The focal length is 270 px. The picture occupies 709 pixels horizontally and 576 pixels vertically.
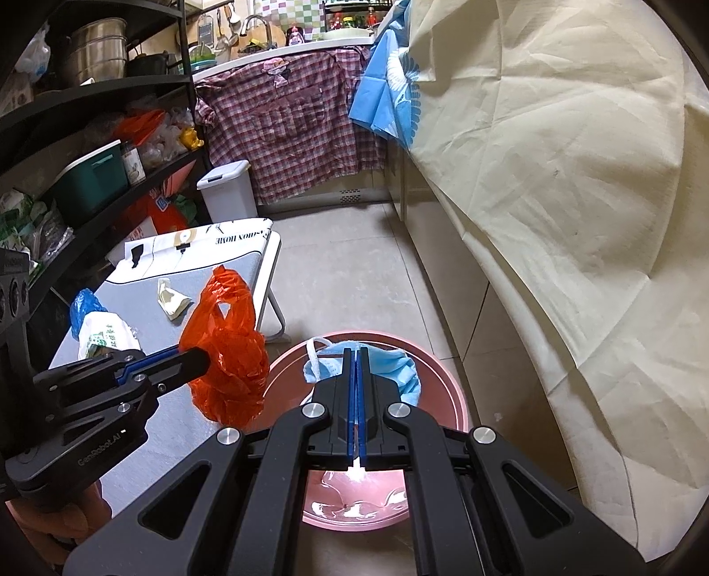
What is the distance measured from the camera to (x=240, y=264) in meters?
0.431

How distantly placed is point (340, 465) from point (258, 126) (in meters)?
1.254

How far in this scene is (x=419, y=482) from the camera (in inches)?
1.97

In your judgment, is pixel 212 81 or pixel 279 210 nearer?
pixel 212 81

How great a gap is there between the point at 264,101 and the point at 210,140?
306mm

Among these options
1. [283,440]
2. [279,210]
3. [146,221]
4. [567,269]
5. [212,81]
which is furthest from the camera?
[279,210]

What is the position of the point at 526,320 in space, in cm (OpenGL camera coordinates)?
(12.9, -2.4, -17.4)

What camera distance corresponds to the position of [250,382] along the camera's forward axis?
155mm

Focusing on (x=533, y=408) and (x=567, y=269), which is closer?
(x=567, y=269)

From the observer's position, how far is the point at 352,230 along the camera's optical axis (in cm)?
114.4

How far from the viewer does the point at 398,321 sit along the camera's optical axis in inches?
29.16

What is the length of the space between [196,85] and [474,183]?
49.47 inches

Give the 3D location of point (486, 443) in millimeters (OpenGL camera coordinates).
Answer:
(37, -43, -60)

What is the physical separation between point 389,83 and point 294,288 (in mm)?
675

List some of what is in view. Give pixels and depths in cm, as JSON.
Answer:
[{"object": "blue face mask", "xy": [395, 369], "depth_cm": 14.2}, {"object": "bag", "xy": [226, 355], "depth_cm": 14.6}, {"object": "pink basin", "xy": [439, 382], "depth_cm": 30.8}]

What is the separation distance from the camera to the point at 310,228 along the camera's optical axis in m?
1.186

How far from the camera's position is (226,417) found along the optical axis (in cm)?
15.9

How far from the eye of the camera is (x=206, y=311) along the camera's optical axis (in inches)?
5.42
